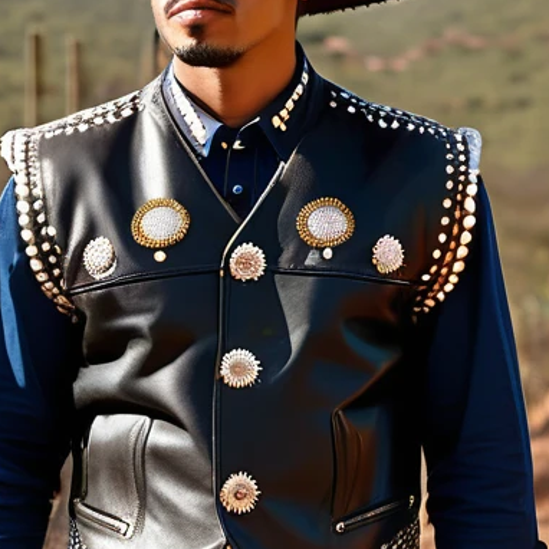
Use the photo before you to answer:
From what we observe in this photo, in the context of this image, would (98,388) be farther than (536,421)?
No

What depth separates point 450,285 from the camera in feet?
7.51

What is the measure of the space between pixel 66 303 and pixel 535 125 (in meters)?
35.0

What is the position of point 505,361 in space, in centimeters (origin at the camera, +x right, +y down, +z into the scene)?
(36, 14, 229)

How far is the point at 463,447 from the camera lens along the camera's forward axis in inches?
89.8

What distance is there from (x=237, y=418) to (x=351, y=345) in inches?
8.1

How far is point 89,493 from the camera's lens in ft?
7.52

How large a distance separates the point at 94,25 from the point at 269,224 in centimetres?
3959

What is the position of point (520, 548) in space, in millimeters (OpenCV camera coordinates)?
(382, 424, 2258)

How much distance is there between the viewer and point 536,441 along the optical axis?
11890 millimetres

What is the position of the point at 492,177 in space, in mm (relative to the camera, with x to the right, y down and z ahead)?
(4913, -2189, 32945)

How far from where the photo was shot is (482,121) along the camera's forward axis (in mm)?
37673

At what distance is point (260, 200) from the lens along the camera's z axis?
7.45ft

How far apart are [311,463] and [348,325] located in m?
0.22

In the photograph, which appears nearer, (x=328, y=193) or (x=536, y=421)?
(x=328, y=193)

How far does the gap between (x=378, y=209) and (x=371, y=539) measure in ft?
1.67

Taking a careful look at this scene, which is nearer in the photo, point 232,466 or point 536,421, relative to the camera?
point 232,466

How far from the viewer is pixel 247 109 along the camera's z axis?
7.77 feet

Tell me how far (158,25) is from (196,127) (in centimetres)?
17

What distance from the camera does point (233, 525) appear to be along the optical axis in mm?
2123

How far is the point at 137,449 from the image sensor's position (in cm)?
221
